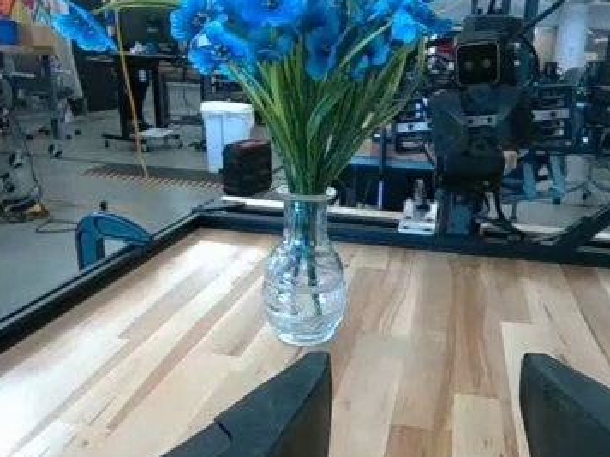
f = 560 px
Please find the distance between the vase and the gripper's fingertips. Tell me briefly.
Measured at the fingertips, my distance to the vase is 35 cm.

